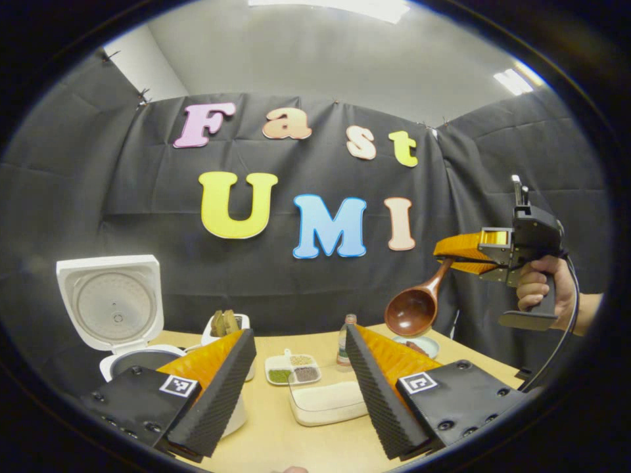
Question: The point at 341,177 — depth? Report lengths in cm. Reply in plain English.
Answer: The camera sees the point at 341,177 at a depth of 99.0 cm.

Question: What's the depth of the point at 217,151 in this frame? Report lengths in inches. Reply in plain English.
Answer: In camera coordinates, the point at 217,151 has a depth of 33.7 in.

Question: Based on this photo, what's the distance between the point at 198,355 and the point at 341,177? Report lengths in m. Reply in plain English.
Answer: Between the point at 198,355 and the point at 341,177, the distance is 1.009 m.

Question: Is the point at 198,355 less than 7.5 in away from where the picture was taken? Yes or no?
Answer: yes

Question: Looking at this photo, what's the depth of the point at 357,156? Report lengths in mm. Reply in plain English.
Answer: From where the picture was taken, the point at 357,156 is about 1010 mm away.

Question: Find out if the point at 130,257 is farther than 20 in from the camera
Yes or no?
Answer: no

